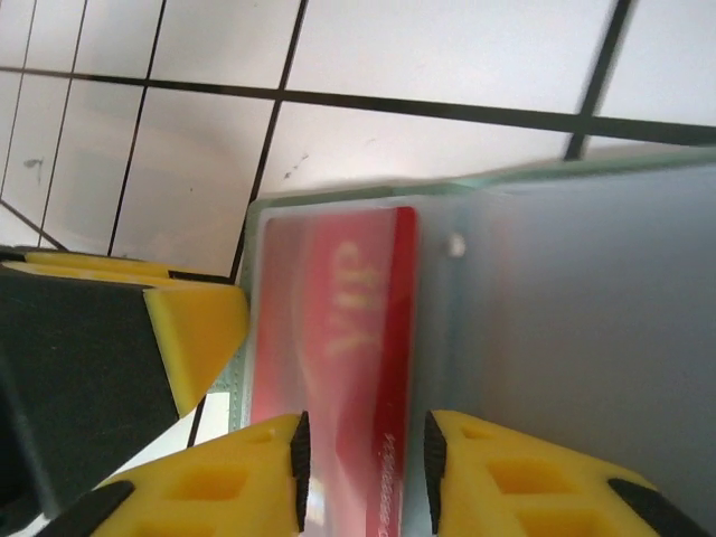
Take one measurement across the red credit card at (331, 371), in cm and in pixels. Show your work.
Actual size ≈ 7.2 cm
Opposite edges: (324, 496), (342, 212)
Apparent size = √((342 − 324)² + (496 − 212)²) = 285 px
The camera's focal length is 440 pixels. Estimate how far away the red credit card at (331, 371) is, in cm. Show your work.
Depth = focal length × actual size / apparent size = 440 × 7.2 / 285 = 11.1 cm
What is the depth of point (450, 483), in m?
0.07
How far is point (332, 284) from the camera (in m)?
0.11
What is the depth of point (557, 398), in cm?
9.2
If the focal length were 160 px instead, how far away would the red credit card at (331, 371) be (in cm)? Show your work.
Depth = focal length × actual size / apparent size = 160 × 7.2 / 285 = 4.0 cm
